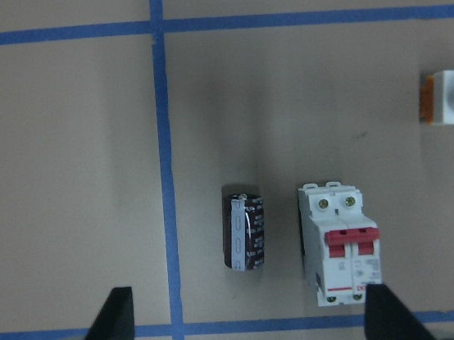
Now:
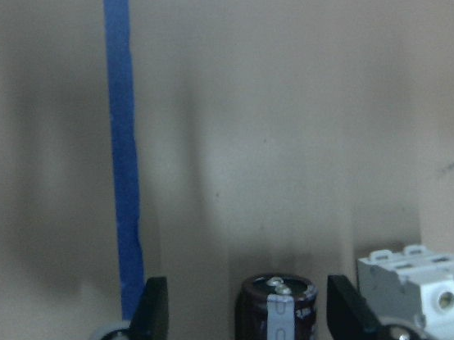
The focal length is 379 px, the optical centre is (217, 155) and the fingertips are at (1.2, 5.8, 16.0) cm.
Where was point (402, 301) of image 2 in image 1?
[306, 205]
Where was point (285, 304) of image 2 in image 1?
[240, 202]
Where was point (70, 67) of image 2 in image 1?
[135, 82]
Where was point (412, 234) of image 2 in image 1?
[336, 176]
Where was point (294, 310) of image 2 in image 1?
[244, 206]
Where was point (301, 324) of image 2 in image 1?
[249, 214]
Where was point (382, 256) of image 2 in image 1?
[310, 187]
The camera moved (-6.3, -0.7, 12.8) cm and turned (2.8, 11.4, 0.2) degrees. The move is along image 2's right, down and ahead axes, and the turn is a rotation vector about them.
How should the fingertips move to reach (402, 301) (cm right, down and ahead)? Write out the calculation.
Same point in image 1: (306, 205)
Lens distortion: small
Corrected for the turn = (306, 205) rotated by (-2.8, -11.4, -0.2) degrees = (230, 222)
Parallax in x = 230 - 402 = -172 px
Pixels from centre = 230 - 217 = 13 px
Depth = (focal length · move right - pixels from centre · move ahead) / parallax = (379 · (-6.3) - 13 · 12.8) / (-172) = (-2387.7 - 166.4) / (-172) = -2554.1 / (-172) = 14.8 cm
Right of the camera = (x - centre x) · depth / focal length = (402 - 217) · 14.8 / 379 = 7.2 cm
Down from the camera = (y - centre y) · depth / focal length = (301 - 155) · 14.8 / 379 = 5.7 cm
From the fingertips = (right, down, depth) - fingertips = (7.2, 5.7, 14.8) - (1.2, 5.8, 16.0) = (6.0, -0.1, -1.2) cm
Between the fingers? no
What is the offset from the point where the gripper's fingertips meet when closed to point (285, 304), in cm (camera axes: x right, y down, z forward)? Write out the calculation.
Same point in image 1: (240, 202)
Lens distortion: small
Corrected for the turn = (240, 202) rotated by (-2.8, -11.4, -0.2) degrees = (164, 221)
Parallax in x = 164 - 285 = -121 px
Pixels from centre = 164 - 217 = -53 px
Depth = (focal length · move right - pixels from centre · move ahead) / parallax = (379 · (-6.3) - (-53) · 12.8) / (-121) = (-2387.7 - (-678.4)) / (-121) = -1709.3 / (-121) = 14.1 cm
Right of the camera = (x - centre x) · depth / focal length = (285 - 217) · 14.1 / 379 = 2.5 cm
Down from the camera = (y - centre y) · depth / focal length = (304 - 155) · 14.1 / 379 = 5.5 cm
From the fingertips = (right, down, depth) - fingertips = (2.5, 5.5, 14.1) - (1.2, 5.8, 16.0) = (1.3, -0.3, -1.9) cm
Between the fingers? yes
